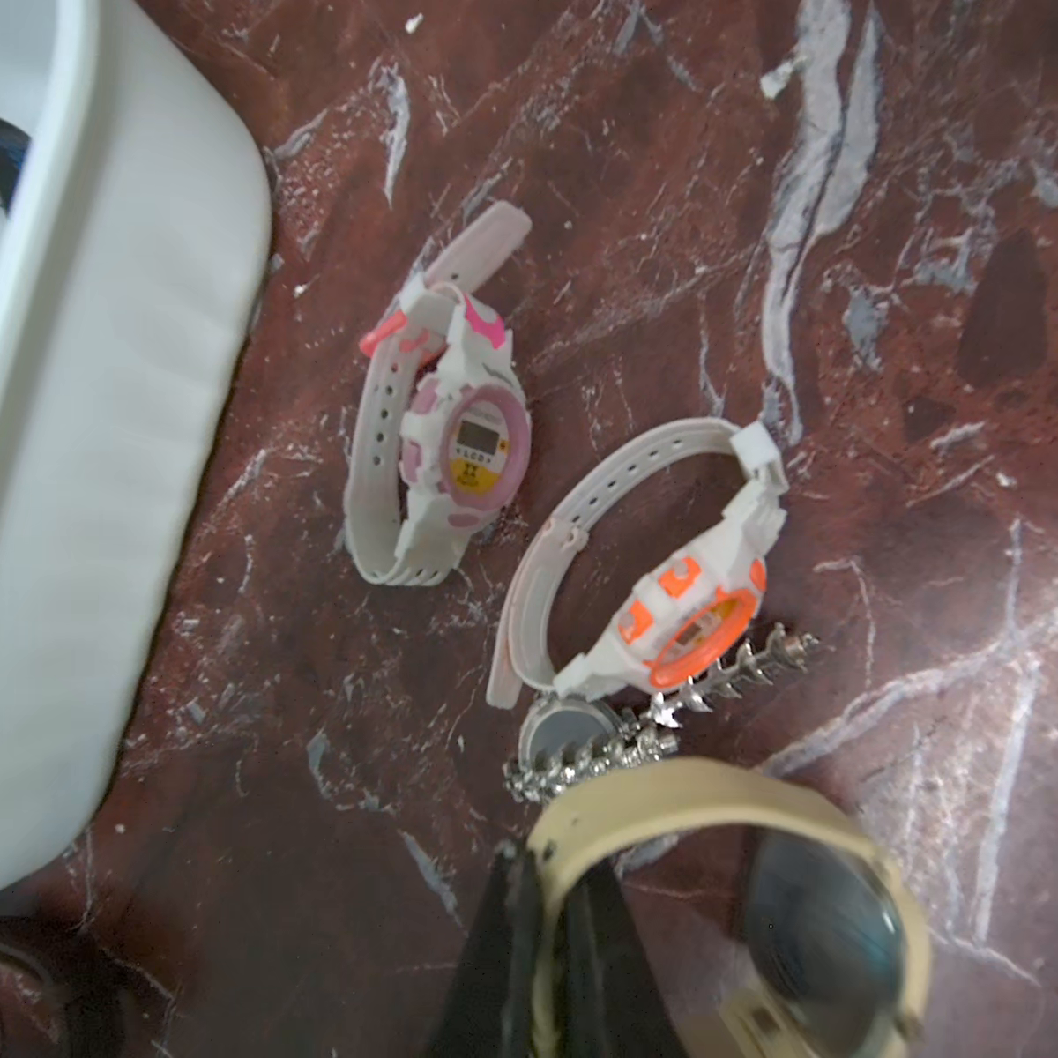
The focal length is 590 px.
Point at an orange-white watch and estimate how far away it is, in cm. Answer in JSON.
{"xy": [688, 611], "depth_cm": 10.2}
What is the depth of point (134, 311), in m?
0.130
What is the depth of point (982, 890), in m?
0.113
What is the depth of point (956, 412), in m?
0.119
